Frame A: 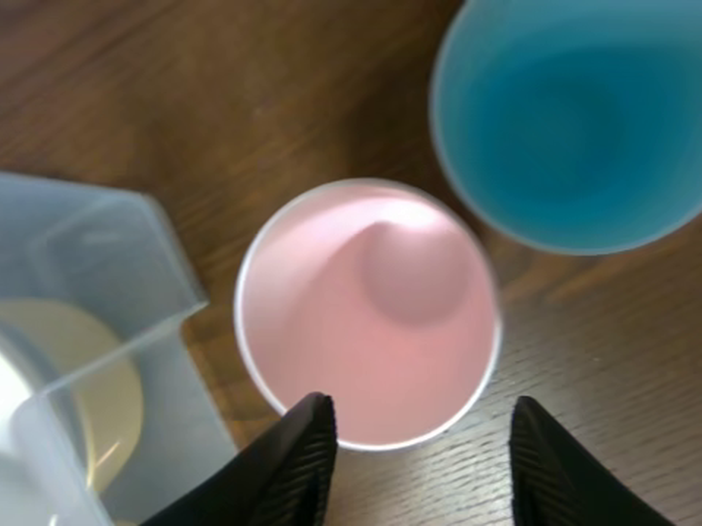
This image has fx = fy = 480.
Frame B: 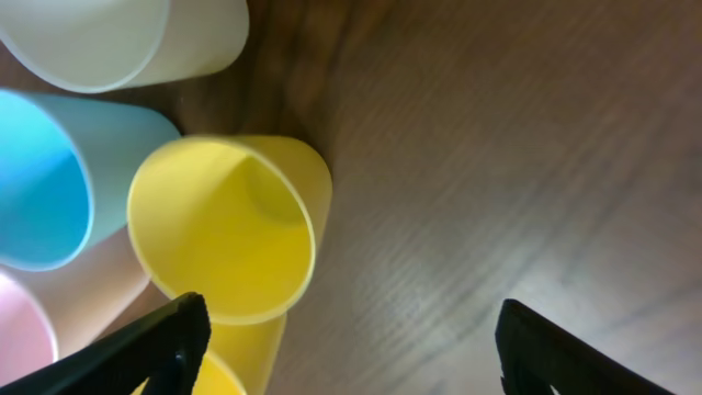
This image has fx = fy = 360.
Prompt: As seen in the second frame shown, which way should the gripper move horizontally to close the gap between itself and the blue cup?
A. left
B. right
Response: A. left

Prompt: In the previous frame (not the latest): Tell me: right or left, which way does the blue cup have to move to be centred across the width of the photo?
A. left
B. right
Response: A. left

